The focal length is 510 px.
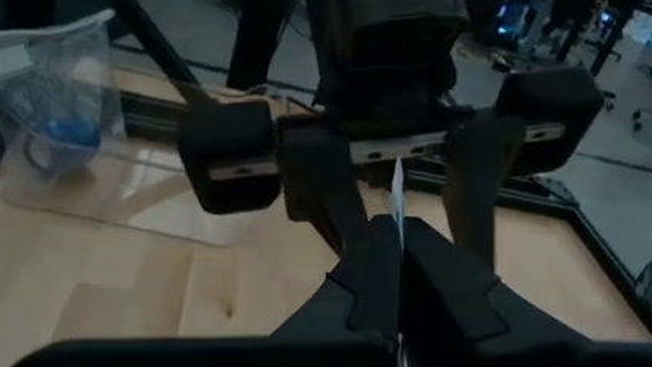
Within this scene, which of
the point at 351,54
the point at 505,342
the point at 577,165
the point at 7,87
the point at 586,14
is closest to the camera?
the point at 505,342

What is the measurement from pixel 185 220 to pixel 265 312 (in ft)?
0.431

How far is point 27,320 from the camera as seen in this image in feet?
1.272

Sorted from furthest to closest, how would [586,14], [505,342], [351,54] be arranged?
1. [586,14]
2. [351,54]
3. [505,342]

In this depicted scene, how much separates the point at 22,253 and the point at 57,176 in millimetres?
95

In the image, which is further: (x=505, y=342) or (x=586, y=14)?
(x=586, y=14)

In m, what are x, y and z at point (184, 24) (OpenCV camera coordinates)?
(-0.877, -0.987, 3.135)

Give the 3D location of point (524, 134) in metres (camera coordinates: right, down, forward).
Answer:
(0.089, -0.022, 0.224)

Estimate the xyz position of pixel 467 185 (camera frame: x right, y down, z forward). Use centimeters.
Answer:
(6.1, 0.1, 21.9)

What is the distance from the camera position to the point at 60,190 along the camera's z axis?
500mm

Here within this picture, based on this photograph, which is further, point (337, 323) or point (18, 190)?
point (18, 190)

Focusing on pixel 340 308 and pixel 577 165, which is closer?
pixel 340 308

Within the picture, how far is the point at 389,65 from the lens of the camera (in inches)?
8.74

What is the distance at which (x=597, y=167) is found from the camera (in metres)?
3.143

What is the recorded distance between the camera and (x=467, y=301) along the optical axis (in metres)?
0.068

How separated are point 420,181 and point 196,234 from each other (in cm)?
31.9

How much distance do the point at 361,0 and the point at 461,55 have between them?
4.499m

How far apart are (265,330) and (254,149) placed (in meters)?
0.262

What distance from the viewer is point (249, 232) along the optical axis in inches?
20.90

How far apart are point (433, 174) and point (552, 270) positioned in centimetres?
19.5

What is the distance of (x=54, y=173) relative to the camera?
0.497 meters

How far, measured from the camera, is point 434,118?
0.771 ft

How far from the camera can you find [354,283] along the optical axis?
0.245ft
